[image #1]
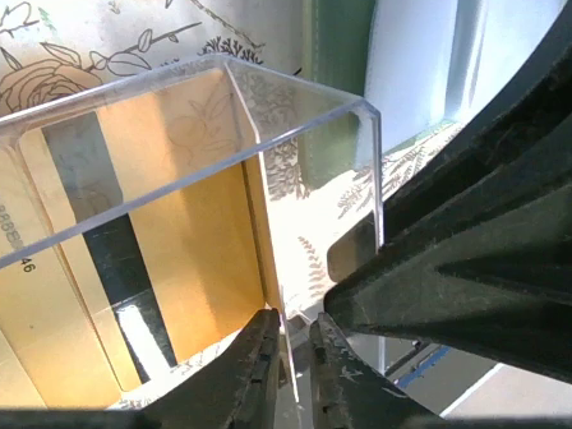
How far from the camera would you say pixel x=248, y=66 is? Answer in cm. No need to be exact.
16 centimetres

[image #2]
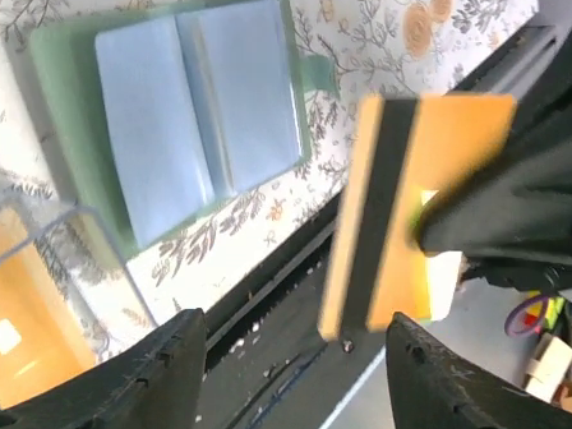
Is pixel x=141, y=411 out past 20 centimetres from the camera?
no

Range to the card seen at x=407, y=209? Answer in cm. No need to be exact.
18 centimetres

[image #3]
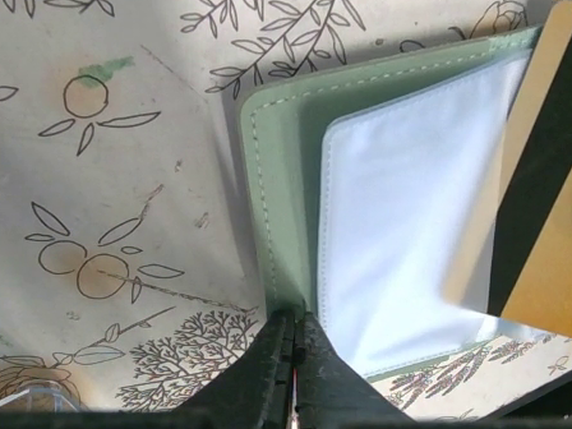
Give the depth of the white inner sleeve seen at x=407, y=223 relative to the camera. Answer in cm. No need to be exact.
14 centimetres

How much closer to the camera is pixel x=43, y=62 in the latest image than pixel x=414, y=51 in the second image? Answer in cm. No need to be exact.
33 centimetres

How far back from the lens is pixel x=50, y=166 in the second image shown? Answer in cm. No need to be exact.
24 centimetres

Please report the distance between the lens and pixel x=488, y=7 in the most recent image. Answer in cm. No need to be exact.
12 centimetres

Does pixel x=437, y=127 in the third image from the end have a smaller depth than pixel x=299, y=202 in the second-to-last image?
yes

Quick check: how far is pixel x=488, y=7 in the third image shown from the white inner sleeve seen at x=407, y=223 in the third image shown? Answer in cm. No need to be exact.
5 centimetres

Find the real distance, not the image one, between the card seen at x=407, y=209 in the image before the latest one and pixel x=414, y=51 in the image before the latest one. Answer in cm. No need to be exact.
29 centimetres

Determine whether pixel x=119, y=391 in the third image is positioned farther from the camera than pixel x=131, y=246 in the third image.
yes

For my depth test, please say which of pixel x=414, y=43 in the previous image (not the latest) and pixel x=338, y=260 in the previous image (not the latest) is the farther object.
pixel x=414, y=43 in the previous image (not the latest)

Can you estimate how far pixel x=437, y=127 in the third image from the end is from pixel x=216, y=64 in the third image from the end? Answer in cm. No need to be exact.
10 centimetres

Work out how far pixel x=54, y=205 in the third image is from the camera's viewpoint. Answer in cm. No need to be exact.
11 centimetres

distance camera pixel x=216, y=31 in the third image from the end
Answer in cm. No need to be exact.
16 centimetres

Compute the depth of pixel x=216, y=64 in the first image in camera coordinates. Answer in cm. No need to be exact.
16 centimetres

